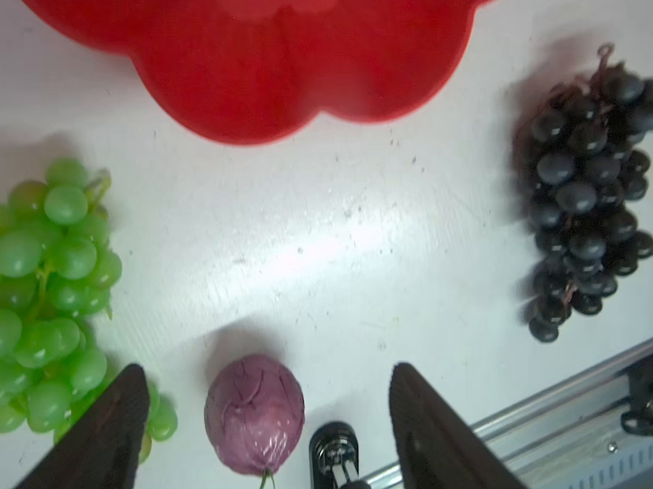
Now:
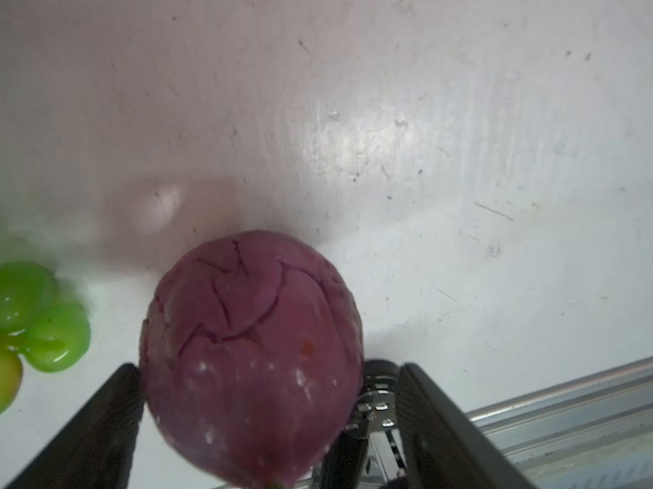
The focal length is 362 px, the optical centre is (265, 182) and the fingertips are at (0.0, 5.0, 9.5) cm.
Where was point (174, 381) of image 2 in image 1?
[221, 428]
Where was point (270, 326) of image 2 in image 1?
[258, 399]
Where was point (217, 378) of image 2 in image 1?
[239, 425]
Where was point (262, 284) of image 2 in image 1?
[254, 380]
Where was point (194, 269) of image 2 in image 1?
[225, 377]
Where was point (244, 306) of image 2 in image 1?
[247, 391]
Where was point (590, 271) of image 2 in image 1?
[446, 348]
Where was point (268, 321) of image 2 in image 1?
[257, 397]
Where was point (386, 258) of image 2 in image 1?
[322, 358]
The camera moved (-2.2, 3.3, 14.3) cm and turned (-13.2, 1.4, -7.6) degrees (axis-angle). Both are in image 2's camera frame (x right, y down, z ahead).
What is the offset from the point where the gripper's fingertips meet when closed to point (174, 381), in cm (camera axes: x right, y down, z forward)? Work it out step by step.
Same point in image 1: (221, 428)
Lens distortion: small, but non-square pixels can throw off triangulation
Estimated depth ≈ 8.0 cm
Right of the camera ≈ -2.0 cm
Down from the camera ≈ 4.1 cm
Offset = (right, down, depth) − fingertips = (-2.0, 4.1, 8.0) − (0.0, 5.0, 9.5) = (-2.0, -0.9, -1.5) cm
Would the fingertips close on that exact spot? maybe
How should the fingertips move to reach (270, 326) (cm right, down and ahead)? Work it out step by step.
Same point in image 1: (258, 399)
Lens distortion: small, but non-square pixels can throw off triangulation
Estimated depth ≈ 8.0 cm
Right of the camera ≈ 0.1 cm
Down from the camera ≈ 3.0 cm
Offset = (right, down, depth) − fingertips = (0.1, 3.0, 8.0) − (0.0, 5.0, 9.5) = (0.1, -2.0, -1.5) cm
Would the fingertips close on that exact spot? no
